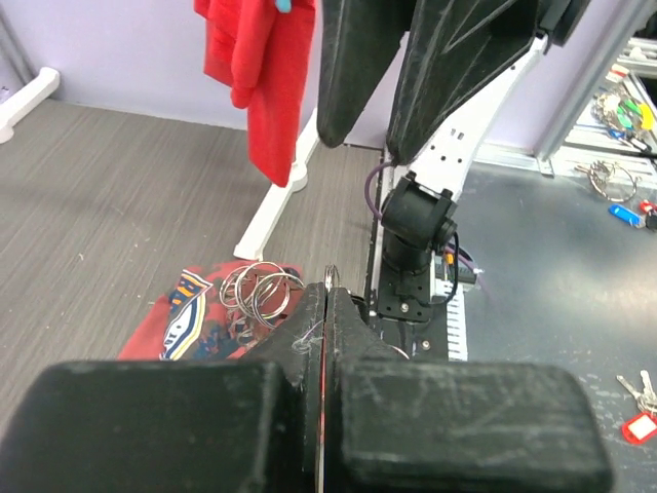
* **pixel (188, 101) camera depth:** 0.78 meters
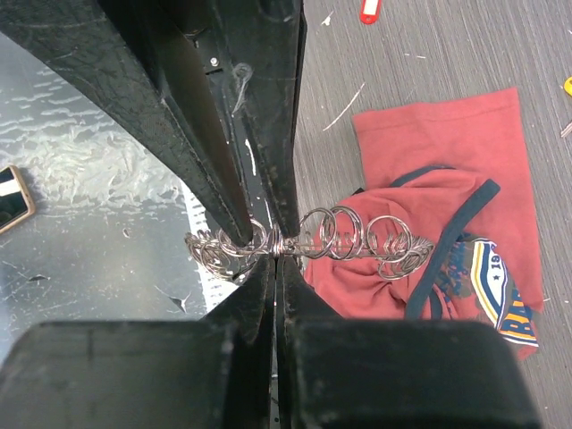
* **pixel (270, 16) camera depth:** 0.07 meters
